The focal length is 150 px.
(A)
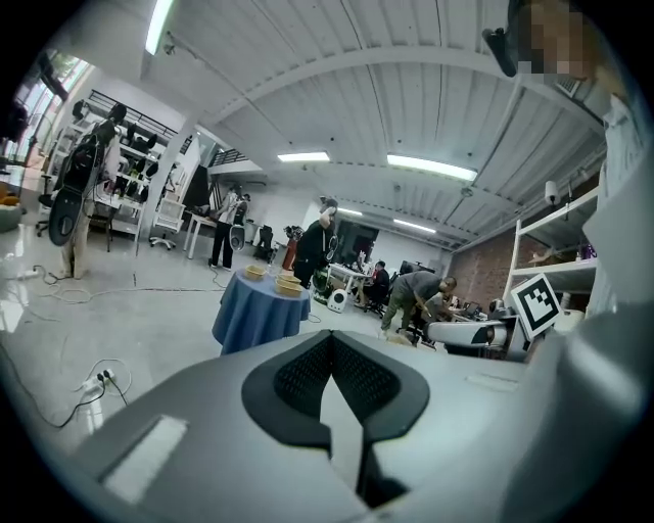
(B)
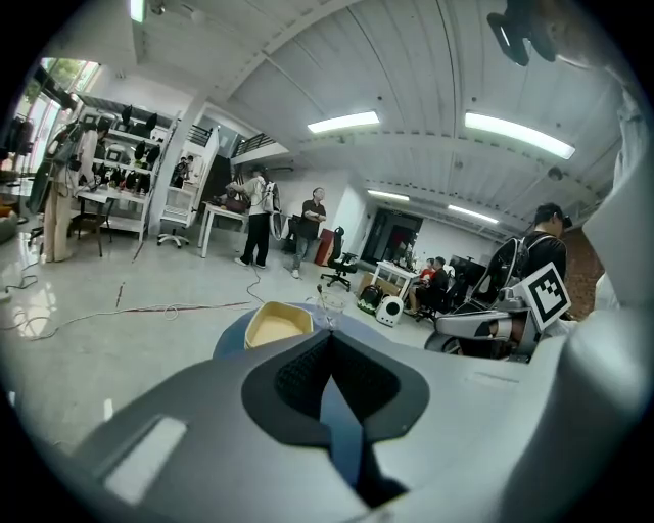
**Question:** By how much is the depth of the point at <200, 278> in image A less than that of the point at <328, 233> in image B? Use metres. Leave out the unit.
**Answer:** 2.33

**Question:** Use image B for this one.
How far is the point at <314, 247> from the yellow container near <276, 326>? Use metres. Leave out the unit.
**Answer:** 3.81

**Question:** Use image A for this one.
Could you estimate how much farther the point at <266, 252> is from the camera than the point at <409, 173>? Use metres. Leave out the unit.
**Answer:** 2.18

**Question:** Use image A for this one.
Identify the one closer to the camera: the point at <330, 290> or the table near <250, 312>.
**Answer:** table near <250, 312>

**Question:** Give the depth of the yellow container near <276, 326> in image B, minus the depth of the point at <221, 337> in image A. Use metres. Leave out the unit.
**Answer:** -0.42

